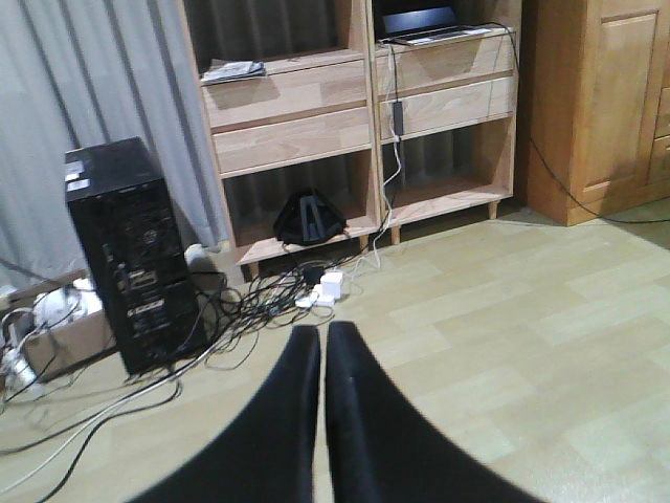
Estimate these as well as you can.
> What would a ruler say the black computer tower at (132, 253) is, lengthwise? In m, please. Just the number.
0.772
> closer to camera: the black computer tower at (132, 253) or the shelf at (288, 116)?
black computer tower
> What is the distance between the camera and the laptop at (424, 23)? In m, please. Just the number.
1.942
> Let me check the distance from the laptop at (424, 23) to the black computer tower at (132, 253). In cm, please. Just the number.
133.2
